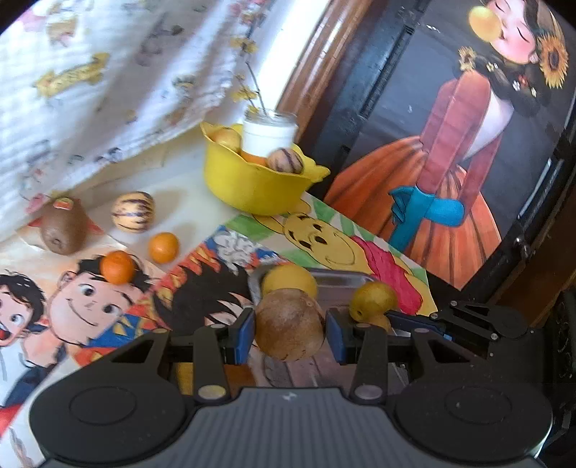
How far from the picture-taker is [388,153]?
0.678 meters

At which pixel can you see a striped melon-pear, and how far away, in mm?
(133, 211), 246 mm

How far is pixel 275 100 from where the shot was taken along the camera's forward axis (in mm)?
487

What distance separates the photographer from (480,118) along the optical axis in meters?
0.551

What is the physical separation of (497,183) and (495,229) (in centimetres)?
15.5

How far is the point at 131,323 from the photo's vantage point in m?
0.189

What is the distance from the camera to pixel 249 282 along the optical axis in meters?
0.284

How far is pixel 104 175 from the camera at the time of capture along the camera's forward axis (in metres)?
0.261

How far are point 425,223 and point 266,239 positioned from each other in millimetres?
576

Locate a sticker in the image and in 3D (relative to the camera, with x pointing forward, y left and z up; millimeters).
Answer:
(62,204), at (183, 217, 44)

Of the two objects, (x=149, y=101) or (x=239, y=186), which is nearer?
(x=149, y=101)

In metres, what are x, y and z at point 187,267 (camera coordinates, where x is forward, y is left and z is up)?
(0.270, 0.110, -0.018)

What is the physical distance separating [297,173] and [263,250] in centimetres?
11.2

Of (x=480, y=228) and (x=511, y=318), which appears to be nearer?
(x=511, y=318)

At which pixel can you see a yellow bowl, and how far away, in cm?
[252,184], 35.6 cm

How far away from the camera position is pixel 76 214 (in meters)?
0.195

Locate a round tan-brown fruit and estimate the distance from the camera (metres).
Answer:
(290, 325), 0.139 metres

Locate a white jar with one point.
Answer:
(269, 135)

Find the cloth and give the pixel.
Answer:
(90, 317)

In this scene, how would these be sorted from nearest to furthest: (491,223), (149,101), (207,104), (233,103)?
(149,101) → (207,104) → (233,103) → (491,223)

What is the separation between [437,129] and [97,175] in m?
0.774

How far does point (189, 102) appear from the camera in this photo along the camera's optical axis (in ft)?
0.986

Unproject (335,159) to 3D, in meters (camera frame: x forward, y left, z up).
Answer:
(0.725, -0.128, 0.258)
